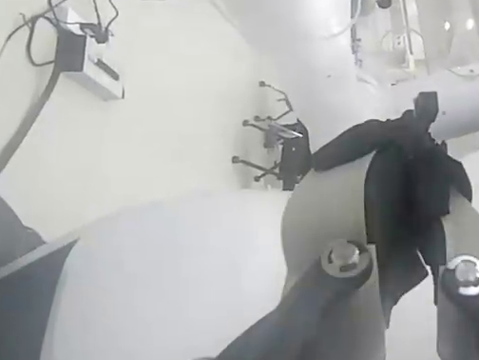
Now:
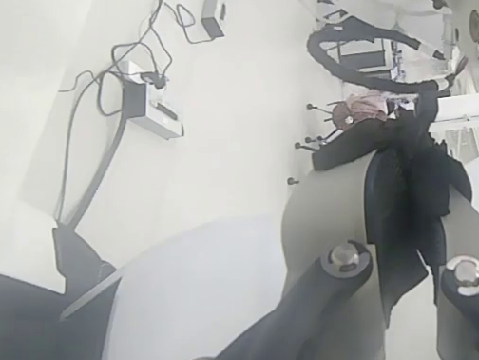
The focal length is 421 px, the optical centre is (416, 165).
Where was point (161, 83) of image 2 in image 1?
[103, 37]
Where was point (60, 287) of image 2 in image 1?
out of view
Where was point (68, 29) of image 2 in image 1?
out of view
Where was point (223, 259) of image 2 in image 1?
[196, 236]
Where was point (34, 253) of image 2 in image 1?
out of view
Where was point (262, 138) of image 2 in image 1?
[210, 111]
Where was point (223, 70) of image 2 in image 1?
[174, 34]
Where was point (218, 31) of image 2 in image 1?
out of view
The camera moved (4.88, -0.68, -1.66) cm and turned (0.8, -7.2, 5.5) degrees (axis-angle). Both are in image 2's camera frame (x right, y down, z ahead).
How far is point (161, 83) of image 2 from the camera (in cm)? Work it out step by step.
In image 1: (103, 37)
Lens distortion: small
With the camera's turn undone = (103, 37) rotated by (-0.8, 7.2, -5.5) degrees = (170, 79)
Shift in x = 170 - 161 = 9 px, too small to triangulate
Estimated depth ≈ 170.3 cm
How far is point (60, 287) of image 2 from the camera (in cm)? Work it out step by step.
In image 1: out of view, so can't triangulate
Estimated depth ≈ 73.9 cm
